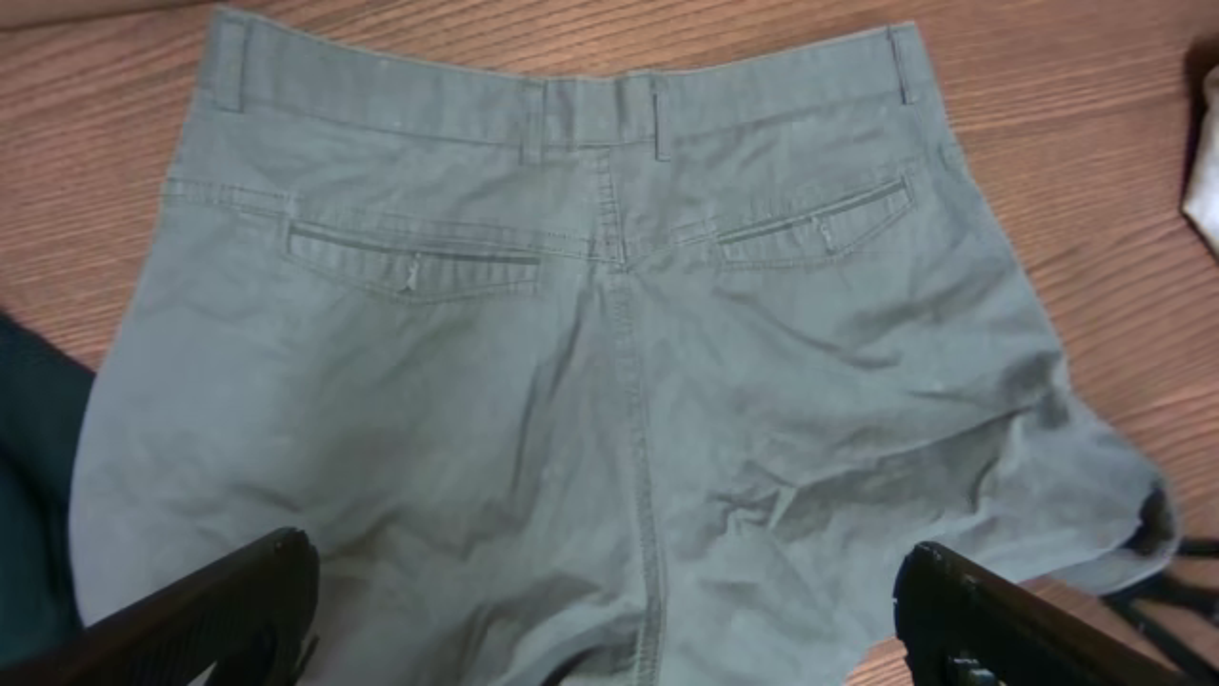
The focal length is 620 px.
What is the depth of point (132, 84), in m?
0.32
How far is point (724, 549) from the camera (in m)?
0.36
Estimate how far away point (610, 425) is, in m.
0.35
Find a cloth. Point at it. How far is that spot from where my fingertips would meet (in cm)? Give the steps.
Where the fingertips would meet: at (605, 563), depth ≈ 9.5 cm
Cloth: at (595, 340), depth ≈ 35.4 cm
Ahead = object depth - fingertip depth = 35.4 - 9.5 = 25.9 cm
Right of the fingertips ≈ -0.9 cm
Down from the fingertips ≈ -3.6 cm
Straight-line distance = sqrt(ahead^2 + right^2 + down^2) = sqrt(25.9^2 + (-0.9)^2 + (-3.6)^2) = 26.2 cm
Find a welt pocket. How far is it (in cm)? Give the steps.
Position in the image: (827, 229)
Edge pixels: (811, 209), (827, 258)
Span in pixels = sqrt((827 - 811)^2 + (258 - 209)^2) = 52 px
Physical span ≈ 3.2 cm
Distance from the camera = focal length * physical span / span in pixels = 620 * 3.2 / 52 = 38.2 cm
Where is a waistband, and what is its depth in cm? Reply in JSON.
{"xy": [277, 67], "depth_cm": 33.0}
